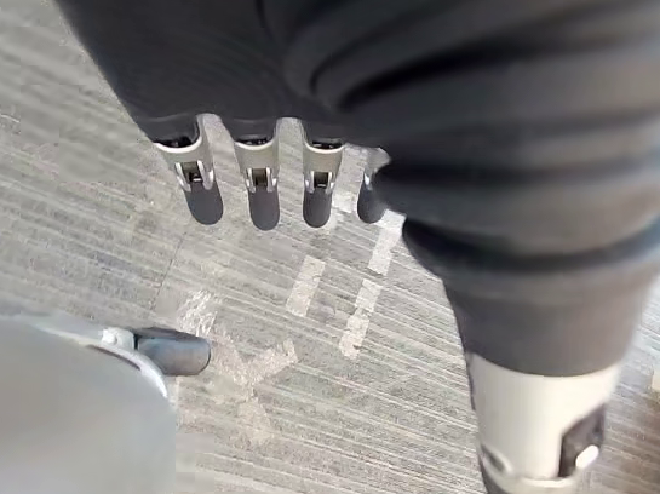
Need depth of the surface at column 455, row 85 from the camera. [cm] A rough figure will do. 6 cm
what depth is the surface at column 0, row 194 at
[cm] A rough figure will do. 55 cm
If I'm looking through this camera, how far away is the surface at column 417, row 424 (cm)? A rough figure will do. 65 cm
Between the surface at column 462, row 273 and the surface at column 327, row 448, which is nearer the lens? the surface at column 462, row 273
